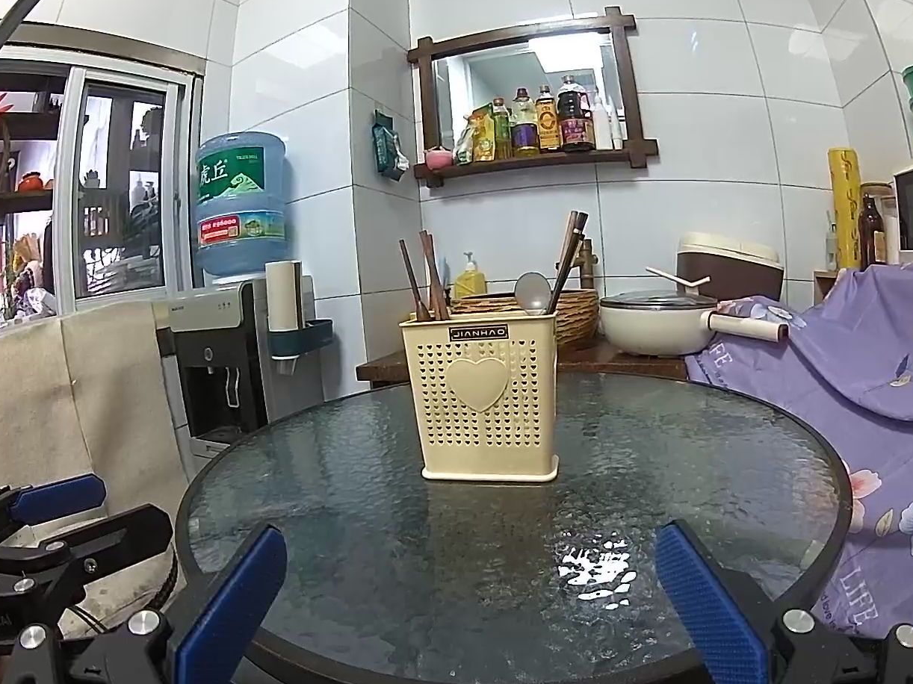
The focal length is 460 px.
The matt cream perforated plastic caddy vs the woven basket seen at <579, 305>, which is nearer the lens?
the matt cream perforated plastic caddy
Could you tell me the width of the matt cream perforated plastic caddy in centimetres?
13.2 centimeters
